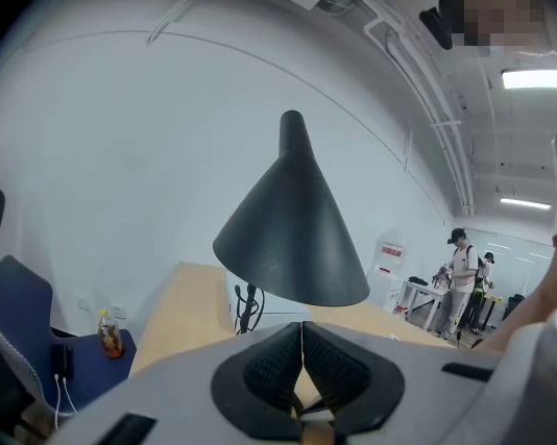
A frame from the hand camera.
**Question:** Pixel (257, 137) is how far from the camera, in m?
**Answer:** ~0.90m

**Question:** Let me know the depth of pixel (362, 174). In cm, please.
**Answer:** ~124cm

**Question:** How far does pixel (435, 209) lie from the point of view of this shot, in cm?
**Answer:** ~210cm

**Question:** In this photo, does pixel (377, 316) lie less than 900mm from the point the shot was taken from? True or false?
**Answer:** True

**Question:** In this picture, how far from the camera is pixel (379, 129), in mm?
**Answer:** ~1301mm

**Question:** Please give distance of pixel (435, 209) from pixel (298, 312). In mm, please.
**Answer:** ~3322mm

